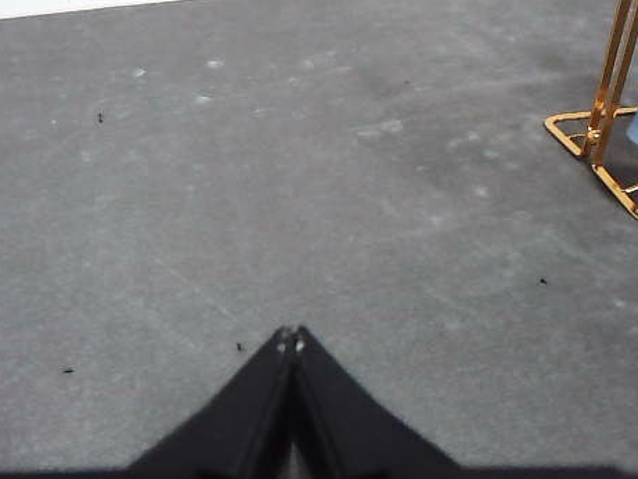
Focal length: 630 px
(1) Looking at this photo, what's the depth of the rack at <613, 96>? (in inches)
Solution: about 13.8 inches
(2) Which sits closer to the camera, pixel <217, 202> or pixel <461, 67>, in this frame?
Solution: pixel <217, 202>
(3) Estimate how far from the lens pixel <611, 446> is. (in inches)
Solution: about 9.3 inches
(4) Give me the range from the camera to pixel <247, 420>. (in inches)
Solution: about 3.6 inches
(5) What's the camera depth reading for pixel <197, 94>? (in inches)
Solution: about 18.9 inches
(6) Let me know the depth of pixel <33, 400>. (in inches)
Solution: about 10.0 inches
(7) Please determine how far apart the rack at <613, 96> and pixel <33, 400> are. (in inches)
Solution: about 12.9 inches
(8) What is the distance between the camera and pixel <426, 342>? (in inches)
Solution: about 10.9 inches
